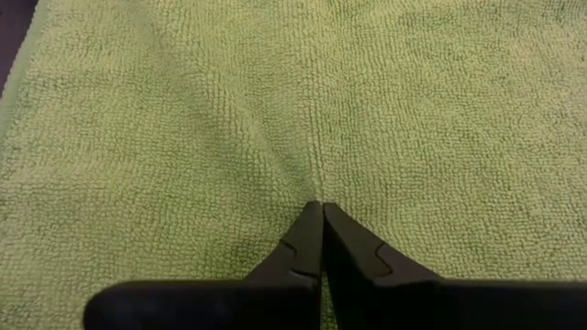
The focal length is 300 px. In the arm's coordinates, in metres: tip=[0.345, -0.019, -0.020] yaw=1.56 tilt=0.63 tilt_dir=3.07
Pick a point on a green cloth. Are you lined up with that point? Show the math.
Green cloth: pixel (203, 113)
Where the gripper would land if it went straight down: (322, 217)
Error right in the picture ≈ -0.048 m
Error up in the picture ≈ 0.041 m
Picture right, in the arm's axes = (cos(yaw), sin(yaw)) = (cos(1.56), sin(1.56)) = (0.011, 1.000)
Picture up, in the arm's axes = (-sin(yaw), cos(yaw)) = (-1.000, 0.011)
Move = error right × picture right + error up × picture up = -0.048 × (0.011, 1.000) + 0.041 × (-1.000, 0.011) = (-0.042, -0.048) m
Target = tip + move = (0.345, -0.019) + (-0.042, -0.048) = (0.303, -0.067) m
Distance to move = √((-0.042)² + (-0.048)²) = 0.064 m
Lined up (within 0.02 m)? 0.064 ≥ 0.02, so no
